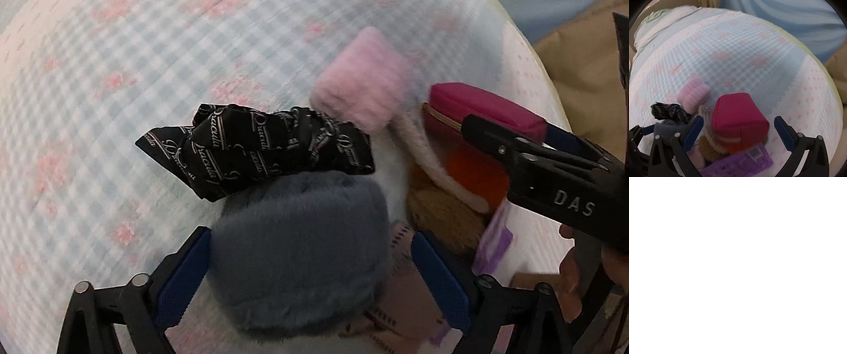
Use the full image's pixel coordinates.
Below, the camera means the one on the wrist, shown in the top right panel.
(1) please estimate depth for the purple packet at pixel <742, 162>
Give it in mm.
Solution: 106mm
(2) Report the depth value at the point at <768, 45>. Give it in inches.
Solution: 9.7in
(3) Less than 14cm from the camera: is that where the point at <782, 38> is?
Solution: no
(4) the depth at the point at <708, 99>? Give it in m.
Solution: 0.180m
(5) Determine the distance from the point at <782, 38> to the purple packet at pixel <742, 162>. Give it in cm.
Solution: 43.5cm
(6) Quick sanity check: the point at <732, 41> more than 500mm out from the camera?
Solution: no
